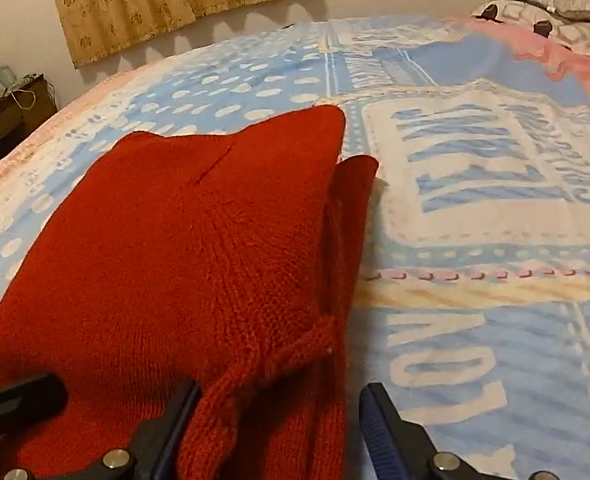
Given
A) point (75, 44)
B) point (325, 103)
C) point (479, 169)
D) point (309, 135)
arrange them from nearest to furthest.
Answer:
1. point (309, 135)
2. point (479, 169)
3. point (325, 103)
4. point (75, 44)

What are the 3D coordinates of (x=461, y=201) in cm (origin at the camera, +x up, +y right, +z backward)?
(2.6, 9.9, -19.9)

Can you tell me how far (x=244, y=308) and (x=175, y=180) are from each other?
0.11 metres

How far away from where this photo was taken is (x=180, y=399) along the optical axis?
0.09m

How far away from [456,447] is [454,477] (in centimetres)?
4.8

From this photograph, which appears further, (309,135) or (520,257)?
(309,135)

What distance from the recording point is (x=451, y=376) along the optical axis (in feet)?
0.40

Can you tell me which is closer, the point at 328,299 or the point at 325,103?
the point at 328,299

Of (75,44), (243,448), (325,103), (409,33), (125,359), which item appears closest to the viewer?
(243,448)

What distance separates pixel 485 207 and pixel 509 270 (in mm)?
51

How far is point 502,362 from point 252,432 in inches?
3.94

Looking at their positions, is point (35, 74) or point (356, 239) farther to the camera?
point (35, 74)

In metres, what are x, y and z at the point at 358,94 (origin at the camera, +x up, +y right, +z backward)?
(0.157, 0.067, -0.359)

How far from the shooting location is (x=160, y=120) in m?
0.45

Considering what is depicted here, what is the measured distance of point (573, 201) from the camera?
0.18 meters

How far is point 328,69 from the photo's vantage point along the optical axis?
18.12 inches

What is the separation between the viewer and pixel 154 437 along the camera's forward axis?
0.07 meters

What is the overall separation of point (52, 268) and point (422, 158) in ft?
0.80

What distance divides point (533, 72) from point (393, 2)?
64.26 inches

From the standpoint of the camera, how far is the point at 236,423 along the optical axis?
8.4 cm

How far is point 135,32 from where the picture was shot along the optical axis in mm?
1712

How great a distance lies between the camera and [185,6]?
5.203ft

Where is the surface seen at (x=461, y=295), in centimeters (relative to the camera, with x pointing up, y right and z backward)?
(-2.3, 7.6, -15.0)
